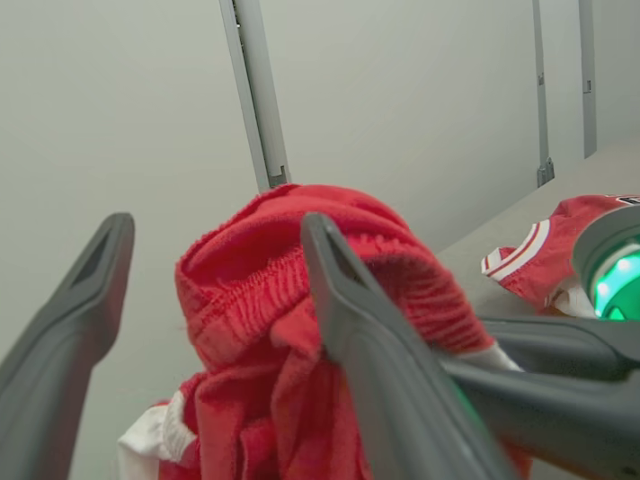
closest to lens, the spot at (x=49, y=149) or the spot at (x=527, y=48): the spot at (x=49, y=149)
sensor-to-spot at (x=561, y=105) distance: 1384 millimeters
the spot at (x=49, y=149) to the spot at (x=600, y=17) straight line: 1328 millimeters
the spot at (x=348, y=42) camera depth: 841 millimeters
